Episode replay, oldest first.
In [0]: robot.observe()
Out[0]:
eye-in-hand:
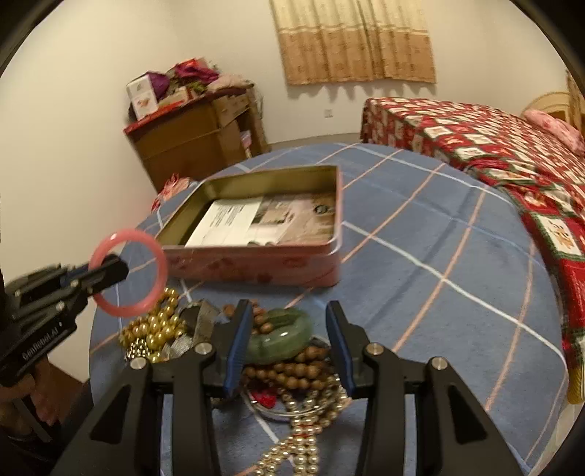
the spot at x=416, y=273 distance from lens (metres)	0.175
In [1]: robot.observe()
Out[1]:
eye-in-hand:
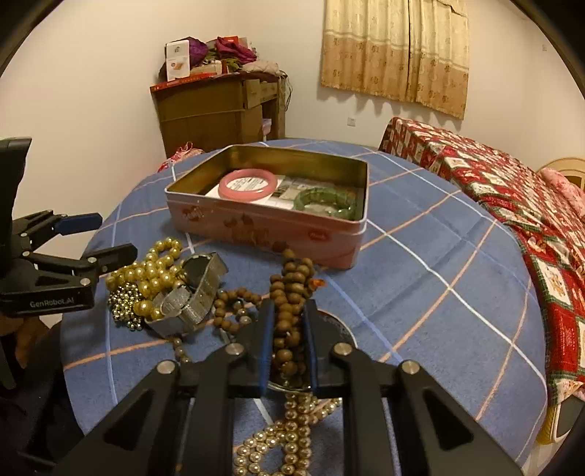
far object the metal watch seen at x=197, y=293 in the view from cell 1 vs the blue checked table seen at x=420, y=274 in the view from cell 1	blue checked table
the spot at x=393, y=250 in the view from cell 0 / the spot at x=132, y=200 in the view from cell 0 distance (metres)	1.378
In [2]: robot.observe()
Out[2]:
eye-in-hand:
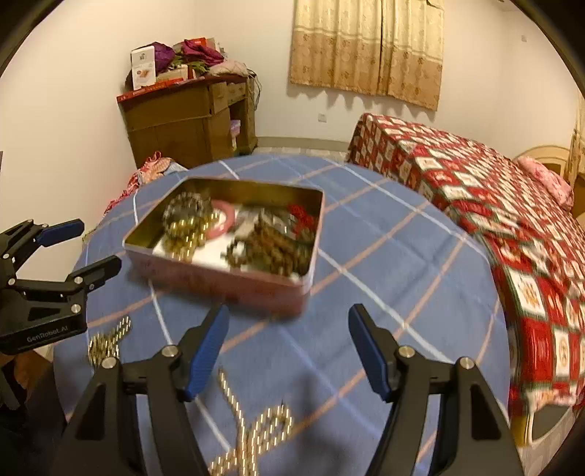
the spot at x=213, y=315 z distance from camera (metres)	0.100
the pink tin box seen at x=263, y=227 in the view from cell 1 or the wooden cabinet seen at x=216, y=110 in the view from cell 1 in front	pink tin box
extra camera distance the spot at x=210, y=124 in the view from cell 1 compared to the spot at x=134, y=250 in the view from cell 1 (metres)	0.917
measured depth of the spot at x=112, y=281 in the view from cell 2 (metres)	0.208
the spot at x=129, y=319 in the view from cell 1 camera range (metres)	0.134
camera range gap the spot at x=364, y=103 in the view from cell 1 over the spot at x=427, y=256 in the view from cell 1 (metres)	1.559
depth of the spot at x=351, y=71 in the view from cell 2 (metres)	1.495
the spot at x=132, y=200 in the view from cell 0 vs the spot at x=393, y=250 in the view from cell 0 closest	spot at x=393, y=250 in the view from cell 0
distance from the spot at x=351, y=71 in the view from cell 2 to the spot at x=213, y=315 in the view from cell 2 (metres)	2.256
